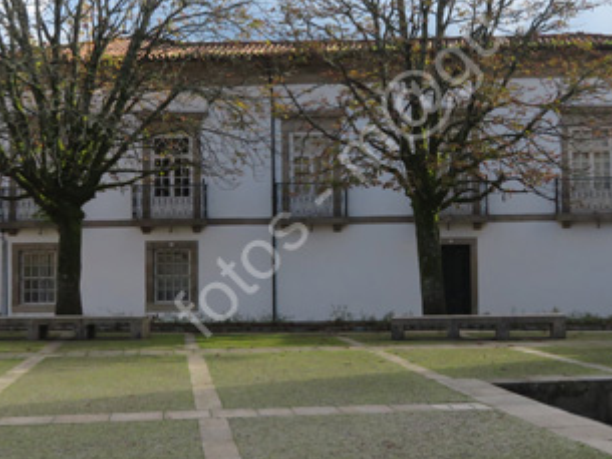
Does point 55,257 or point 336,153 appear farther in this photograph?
point 55,257

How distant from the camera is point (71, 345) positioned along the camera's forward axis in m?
20.2

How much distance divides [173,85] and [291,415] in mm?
12731

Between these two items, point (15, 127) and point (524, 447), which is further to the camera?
point (15, 127)

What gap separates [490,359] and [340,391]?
4145mm

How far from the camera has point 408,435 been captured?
928 cm

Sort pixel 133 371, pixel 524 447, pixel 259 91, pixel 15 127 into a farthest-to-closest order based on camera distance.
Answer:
1. pixel 259 91
2. pixel 15 127
3. pixel 133 371
4. pixel 524 447

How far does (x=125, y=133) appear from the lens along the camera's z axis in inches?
867

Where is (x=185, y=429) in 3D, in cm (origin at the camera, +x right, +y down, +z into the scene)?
(-109, 183, 991)

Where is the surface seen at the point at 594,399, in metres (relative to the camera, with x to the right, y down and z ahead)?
(3.35, 1.97, 12.10)

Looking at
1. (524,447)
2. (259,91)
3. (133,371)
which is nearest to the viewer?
(524,447)

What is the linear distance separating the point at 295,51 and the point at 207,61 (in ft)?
12.2

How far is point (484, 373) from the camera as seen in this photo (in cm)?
1389

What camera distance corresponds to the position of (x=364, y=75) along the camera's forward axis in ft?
73.2

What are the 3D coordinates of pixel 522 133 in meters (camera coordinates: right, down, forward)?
(4.48, -1.99, 21.36)

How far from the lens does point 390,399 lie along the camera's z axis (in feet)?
38.2

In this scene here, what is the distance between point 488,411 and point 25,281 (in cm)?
2124

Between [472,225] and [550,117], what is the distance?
4.72 m

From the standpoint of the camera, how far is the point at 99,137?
68.8 ft

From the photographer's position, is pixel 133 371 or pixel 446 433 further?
pixel 133 371

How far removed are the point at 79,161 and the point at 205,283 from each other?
8199 millimetres

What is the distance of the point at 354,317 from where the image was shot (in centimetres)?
2815

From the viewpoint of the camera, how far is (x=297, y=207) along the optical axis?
2856 cm
